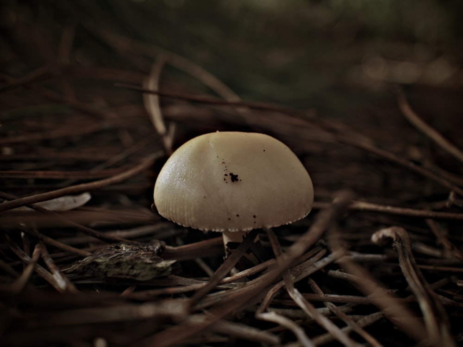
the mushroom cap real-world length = 1.4 inches
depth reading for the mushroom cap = 3.0 inches
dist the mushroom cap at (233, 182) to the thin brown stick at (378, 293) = 1.6 inches
